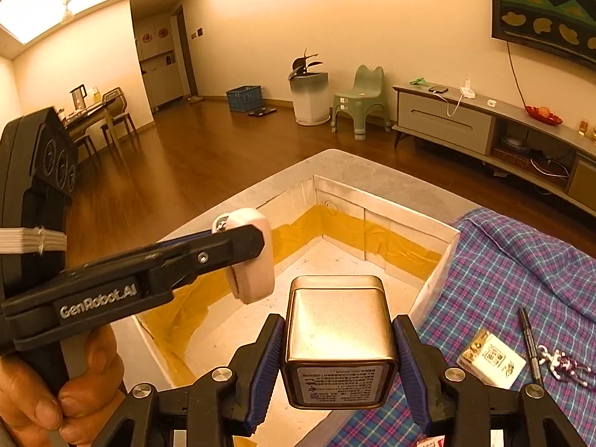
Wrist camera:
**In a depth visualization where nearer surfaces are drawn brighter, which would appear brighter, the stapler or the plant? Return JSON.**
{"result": "the stapler"}

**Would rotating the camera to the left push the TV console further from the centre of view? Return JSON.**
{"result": "yes"}

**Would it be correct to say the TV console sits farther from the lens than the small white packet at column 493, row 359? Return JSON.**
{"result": "yes"}

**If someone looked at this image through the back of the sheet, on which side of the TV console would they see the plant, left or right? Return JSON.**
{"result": "right"}

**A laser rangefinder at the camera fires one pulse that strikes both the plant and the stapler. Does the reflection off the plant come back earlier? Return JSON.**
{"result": "no"}

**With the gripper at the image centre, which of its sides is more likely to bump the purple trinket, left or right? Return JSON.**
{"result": "right"}

